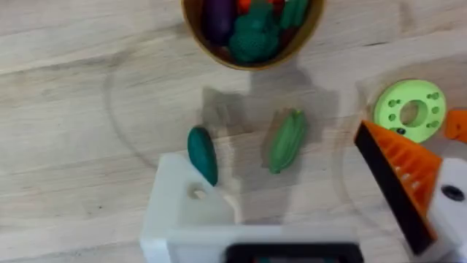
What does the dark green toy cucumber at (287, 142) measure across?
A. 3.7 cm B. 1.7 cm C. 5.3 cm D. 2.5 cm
A
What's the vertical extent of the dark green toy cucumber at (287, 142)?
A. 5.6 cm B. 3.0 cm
B
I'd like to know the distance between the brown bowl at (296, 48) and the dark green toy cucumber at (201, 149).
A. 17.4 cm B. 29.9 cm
A
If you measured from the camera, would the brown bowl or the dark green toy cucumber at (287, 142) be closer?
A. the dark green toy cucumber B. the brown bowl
B
